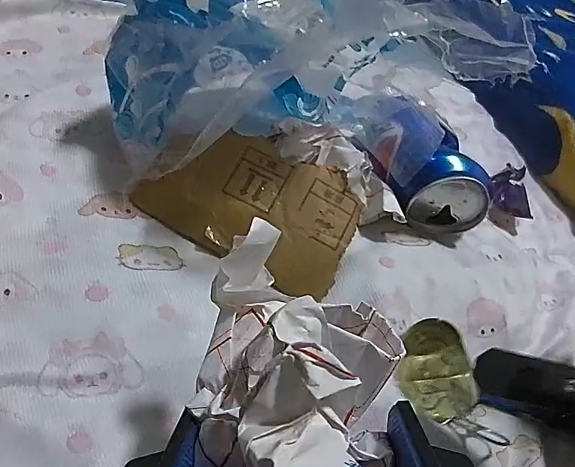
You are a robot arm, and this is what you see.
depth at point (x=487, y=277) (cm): 27.4
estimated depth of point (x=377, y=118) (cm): 26.6
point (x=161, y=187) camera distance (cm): 23.0
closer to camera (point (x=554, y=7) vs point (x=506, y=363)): point (x=506, y=363)
